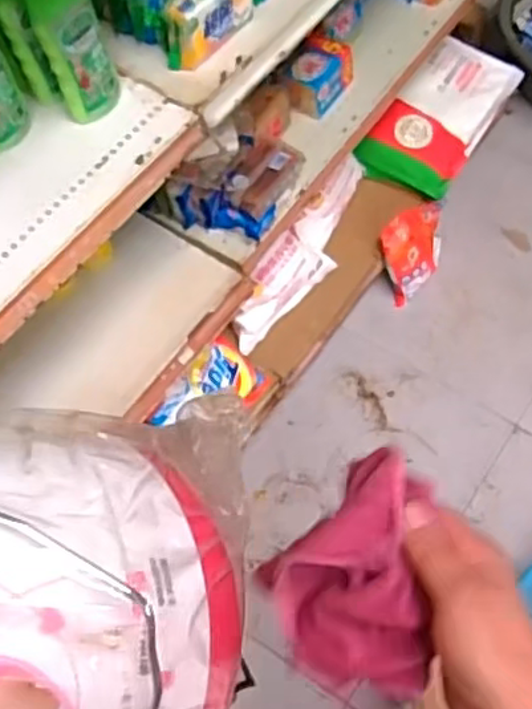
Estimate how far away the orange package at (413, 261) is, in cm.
160.5
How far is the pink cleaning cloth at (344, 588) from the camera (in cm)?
41.5
